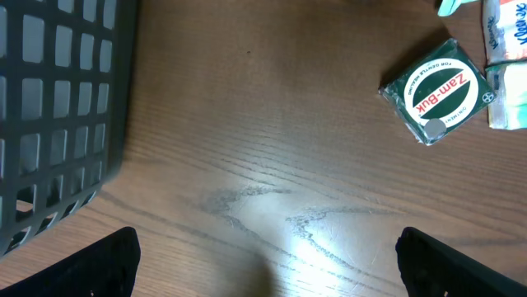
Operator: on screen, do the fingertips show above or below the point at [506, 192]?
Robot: below
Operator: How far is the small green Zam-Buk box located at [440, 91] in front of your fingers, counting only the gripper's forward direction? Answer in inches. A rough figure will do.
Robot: 6 inches
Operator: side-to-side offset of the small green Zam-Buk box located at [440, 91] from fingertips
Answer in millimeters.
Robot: right: 141 millimeters
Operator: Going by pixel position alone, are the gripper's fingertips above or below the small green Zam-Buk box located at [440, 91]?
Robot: below
